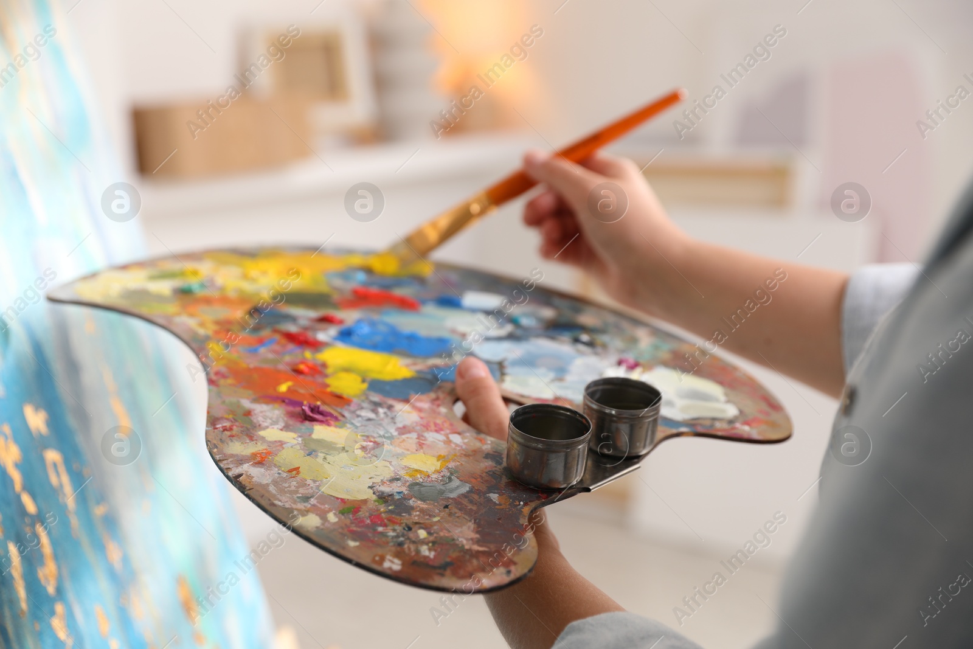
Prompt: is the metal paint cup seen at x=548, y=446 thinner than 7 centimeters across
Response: Yes.

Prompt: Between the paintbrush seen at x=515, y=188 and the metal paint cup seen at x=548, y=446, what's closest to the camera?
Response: metal paint cup

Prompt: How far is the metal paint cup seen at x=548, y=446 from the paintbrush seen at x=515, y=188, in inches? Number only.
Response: 10

